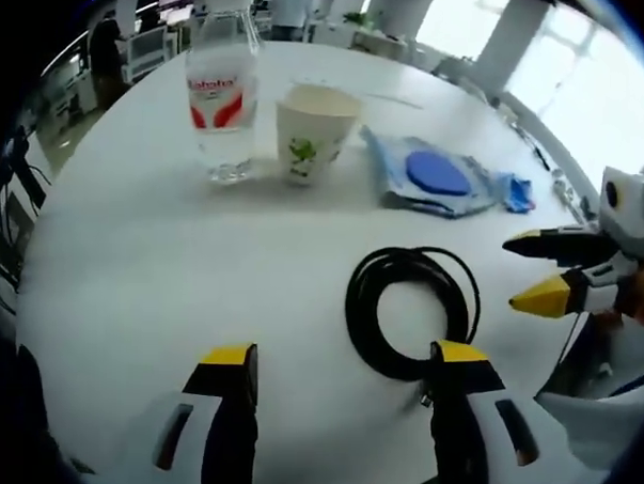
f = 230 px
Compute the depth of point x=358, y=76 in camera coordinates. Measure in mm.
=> approx. 454 millimeters
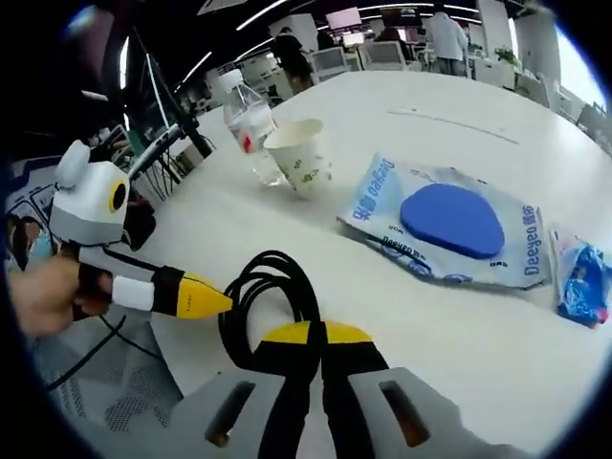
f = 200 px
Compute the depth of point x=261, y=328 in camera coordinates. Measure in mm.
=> approx. 163 millimeters
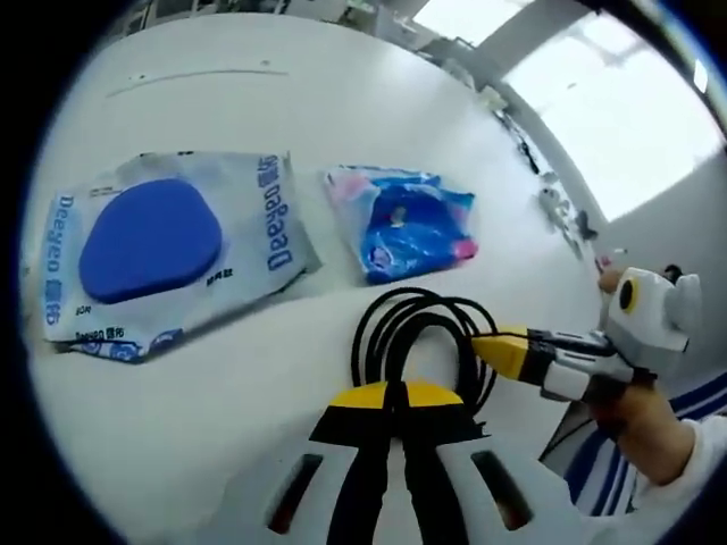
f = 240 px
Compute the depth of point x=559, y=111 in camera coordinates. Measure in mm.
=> approx. 1278 millimeters
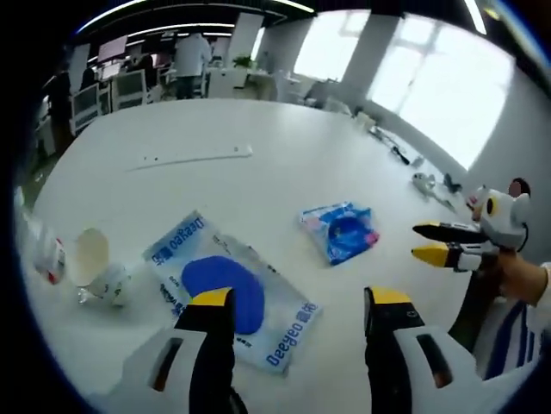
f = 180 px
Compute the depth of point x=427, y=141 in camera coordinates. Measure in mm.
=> approx. 1572 millimeters
